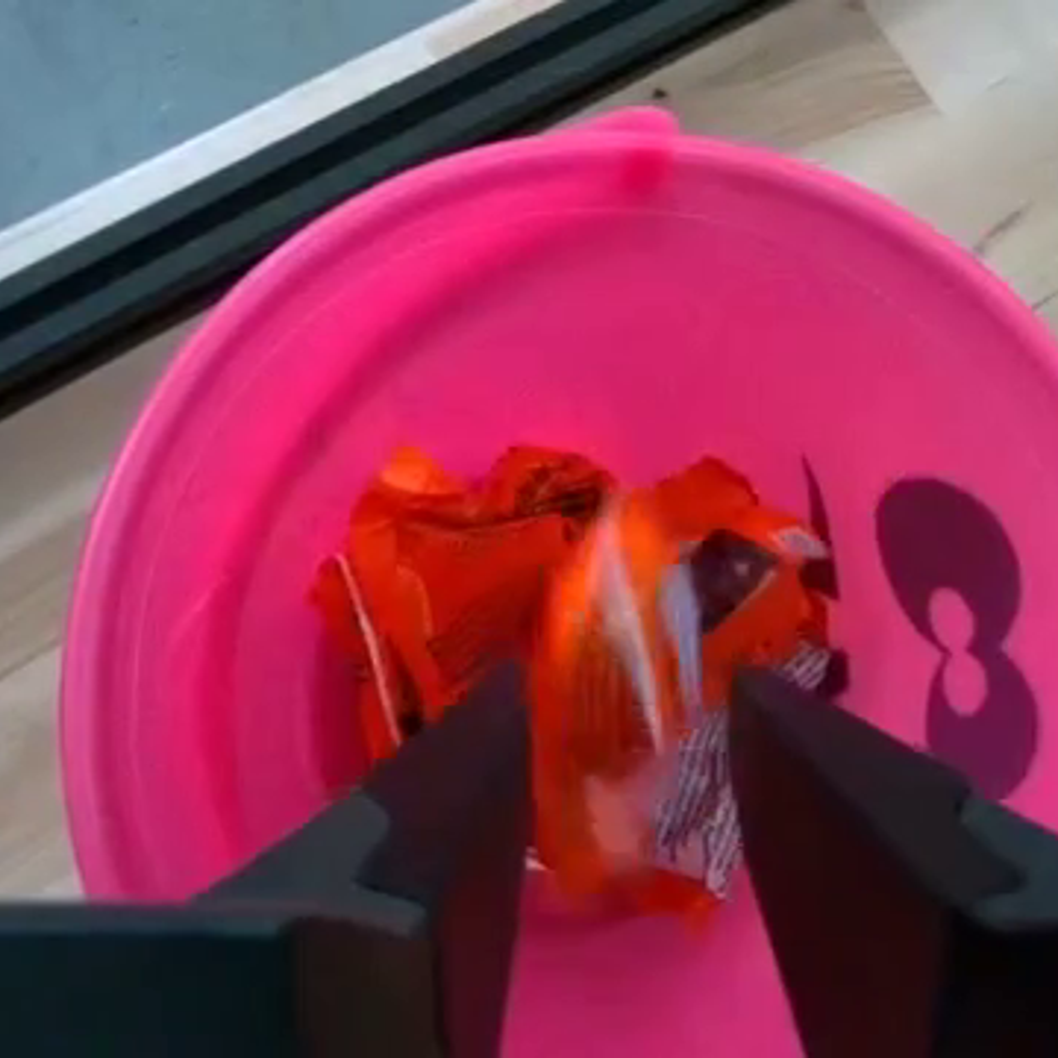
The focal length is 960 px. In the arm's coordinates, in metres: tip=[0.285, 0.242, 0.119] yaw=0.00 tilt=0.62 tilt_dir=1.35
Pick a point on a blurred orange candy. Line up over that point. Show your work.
Blurred orange candy: at (612, 736)
Where the gripper would land: (574, 724)
Offset right in the picture ≈ 0.005 m
Offset up in the picture ≈ -0.002 m
Picture right, in the arm's axes = (cos(yaw), sin(yaw)) = (cos(0.00), sin(0.00)) = (1.000, 0.000)
Picture up, in the arm's axes = (-sin(yaw), cos(yaw)) = (0.000, 1.000)
Move = offset right × picture right + offset up × picture up = 0.005 × (1.000, 0.000) + (-0.002) × (0.000, 1.000) = (0.005, -0.002) m
Target = tip + move = (0.285, 0.242) + (0.005, -0.002) = (0.290, 0.240) m
Length of the move = √(0.005² + (-0.002)²) = 0.005 m
Already lined up (within 0.02 m)? 0.005 < 0.02, so yes
